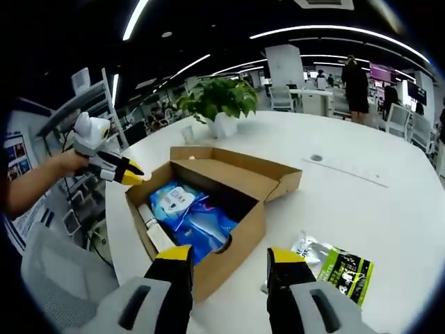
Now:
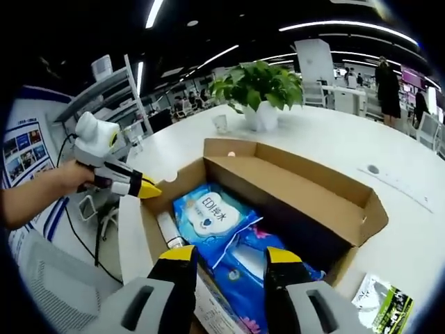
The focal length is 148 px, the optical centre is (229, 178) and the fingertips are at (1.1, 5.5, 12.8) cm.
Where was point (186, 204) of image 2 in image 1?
[159, 196]
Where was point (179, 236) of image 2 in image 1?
[154, 218]
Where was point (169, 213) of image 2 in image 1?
[147, 204]
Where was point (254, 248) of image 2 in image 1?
[201, 214]
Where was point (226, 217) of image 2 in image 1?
[185, 200]
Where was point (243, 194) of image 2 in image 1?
[200, 185]
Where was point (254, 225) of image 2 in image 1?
[203, 202]
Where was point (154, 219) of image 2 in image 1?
[135, 209]
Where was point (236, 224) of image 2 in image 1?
[191, 203]
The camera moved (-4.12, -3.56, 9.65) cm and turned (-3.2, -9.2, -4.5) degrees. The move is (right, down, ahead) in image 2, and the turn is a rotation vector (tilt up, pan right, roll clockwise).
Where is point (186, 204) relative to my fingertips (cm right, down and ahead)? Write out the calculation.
Match in image 1: (159, 196)
Lens distortion: small
Corrected for the turn = (159, 196) rotated by (3.2, 9.2, 4.5) degrees = (186, 183)
Shift in y = 183 - 204 = -21 px
Pixels from centre = 183 - 178 = 5 px
Depth = (focal length * move down - pixels from centre * move ahead) / shift = (148 * (-3.56) - 5 * 9.65) / (-21) = (-526.88 - 48.25) / (-21) = -575.13 / (-21) = 27.4 cm
Right of the camera ≈ -8.2 cm
Down from the camera ≈ 4.9 cm
From the fingertips = (right, down, depth) - fingertips = (-8.2, 4.9, 27.4) - (1.1, 5.5, 12.8) = (-9.3, -0.6, 14.6) cm
Would closing now pinch that exact spot? no
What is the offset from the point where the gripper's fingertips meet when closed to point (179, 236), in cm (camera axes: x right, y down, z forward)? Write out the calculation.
Match in image 1: (154, 218)
Lens distortion: large, but it has little effect on this depth
Corrected for the turn = (154, 218) rotated by (3.2, 9.2, 4.5) degrees = (180, 202)
Shift in y = 202 - 236 = -34 px
Pixels from centre = 202 - 178 = 24 px
Depth = (focal length * move down - pixels from centre * move ahead) / shift = (148 * (-3.56) - 24 * 9.65) / (-34) = (-526.88 - 231.6) / (-34) = -758.48 / (-34) = 22.3 cm
Right of the camera ≈ -8.2 cm
Down from the camera ≈ 9.7 cm
From the fingertips = (right, down, depth) - fingertips = (-8.2, 9.7, 22.3) - (1.1, 5.5, 12.8) = (-9.3, 4.2, 9.5) cm
Would closing now pinch that exact spot? no
